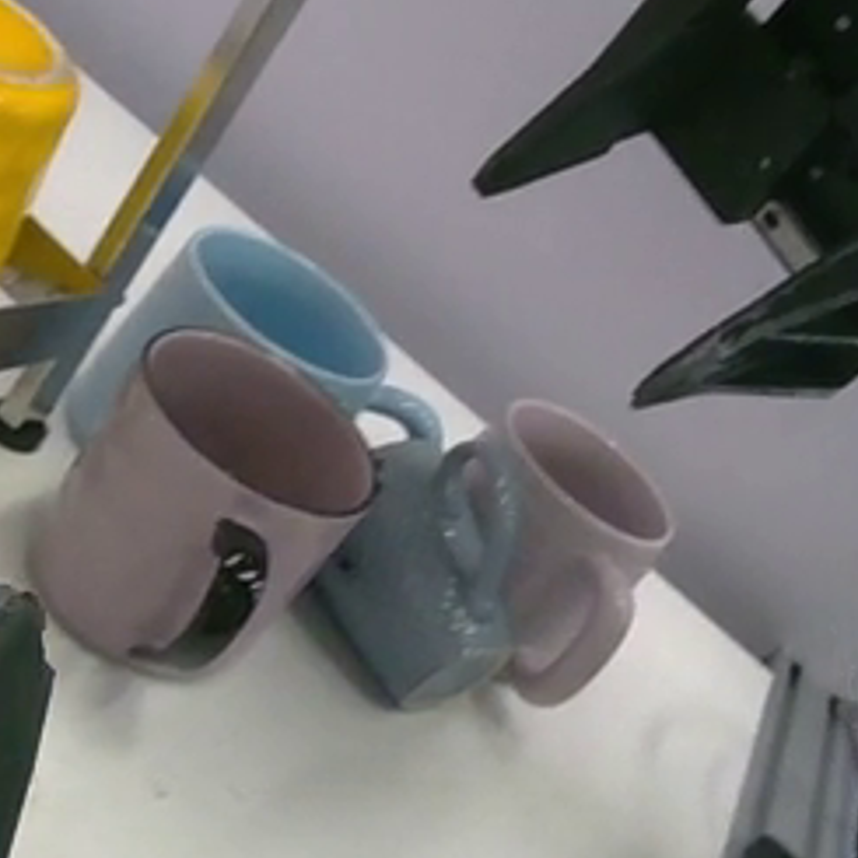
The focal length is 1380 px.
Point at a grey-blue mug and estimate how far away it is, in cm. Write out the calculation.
Position in the image: (407, 590)
Endpoints: (404, 705), (426, 440)
Size in pixels = √((426 - 404)² + (705 - 440)²) = 266 px
Physical size ≈ 10.1 cm
Distance = focal length × physical size / size in pixels = 1380 × 10.1 / 266 = 52.4 cm
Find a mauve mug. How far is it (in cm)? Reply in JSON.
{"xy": [579, 506], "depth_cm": 55.1}
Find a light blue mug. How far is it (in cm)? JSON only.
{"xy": [229, 267], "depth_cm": 54.4}
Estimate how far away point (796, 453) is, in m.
0.780
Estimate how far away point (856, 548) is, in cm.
78.2
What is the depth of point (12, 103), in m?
0.395
